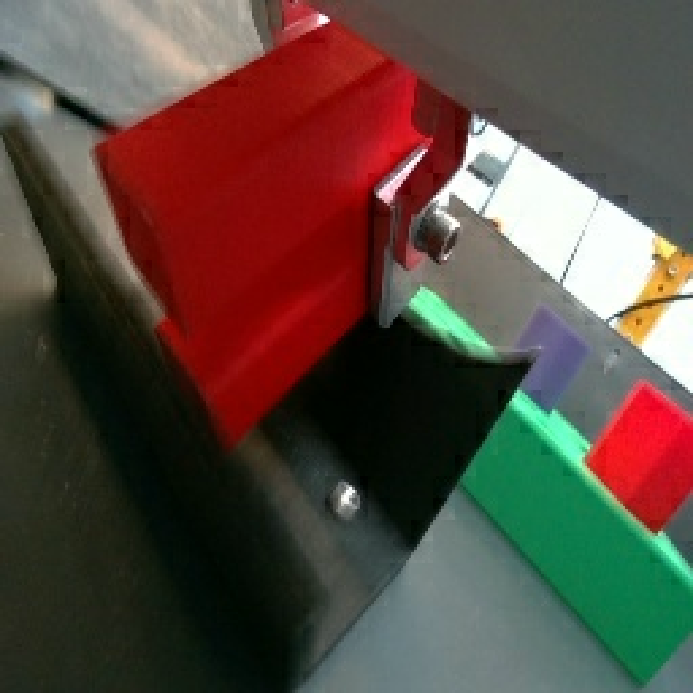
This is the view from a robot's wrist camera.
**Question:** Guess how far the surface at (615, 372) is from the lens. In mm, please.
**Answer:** 498 mm

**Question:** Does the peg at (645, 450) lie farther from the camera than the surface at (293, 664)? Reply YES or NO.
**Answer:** YES

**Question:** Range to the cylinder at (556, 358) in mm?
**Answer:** 321 mm

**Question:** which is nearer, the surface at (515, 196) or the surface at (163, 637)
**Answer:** the surface at (163, 637)

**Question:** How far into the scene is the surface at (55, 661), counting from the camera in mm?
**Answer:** 70 mm

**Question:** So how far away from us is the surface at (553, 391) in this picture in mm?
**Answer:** 327 mm

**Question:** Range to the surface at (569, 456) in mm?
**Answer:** 238 mm

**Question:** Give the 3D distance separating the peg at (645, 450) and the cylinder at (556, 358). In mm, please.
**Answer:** 92 mm

